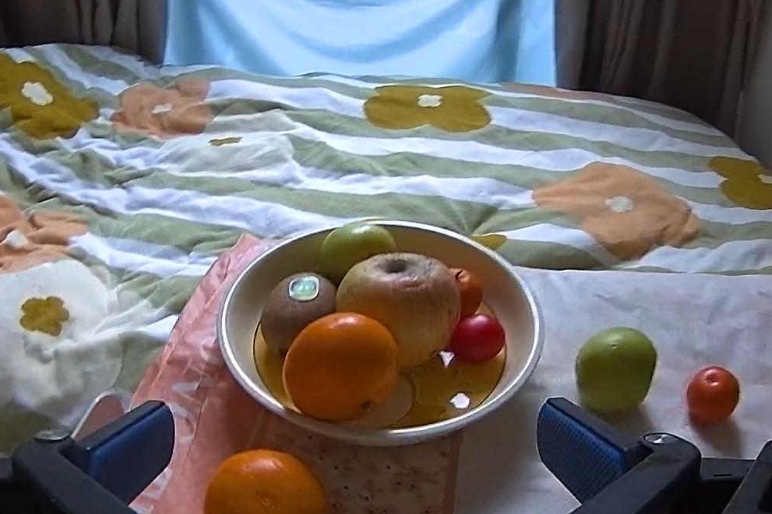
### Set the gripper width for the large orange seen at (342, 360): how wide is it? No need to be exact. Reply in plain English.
Measured across, the large orange seen at (342, 360) comes to 6 centimeters.

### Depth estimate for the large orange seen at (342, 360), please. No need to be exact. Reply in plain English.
In this image, the depth of the large orange seen at (342, 360) is roughly 28 centimeters.

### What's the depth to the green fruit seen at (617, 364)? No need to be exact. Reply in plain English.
The estimated depth of the green fruit seen at (617, 364) from the camera is 30 centimeters.

